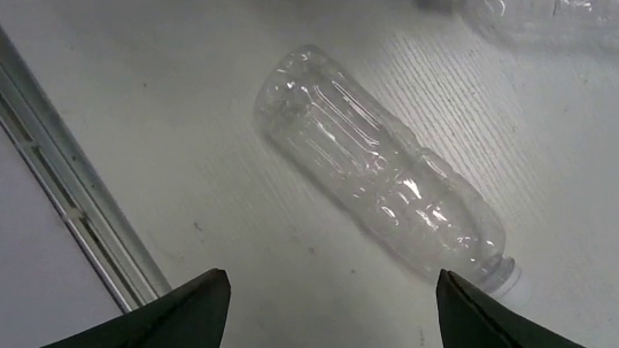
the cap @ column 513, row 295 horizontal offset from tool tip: 123 millimeters right
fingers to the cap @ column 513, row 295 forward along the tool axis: 88 millimeters
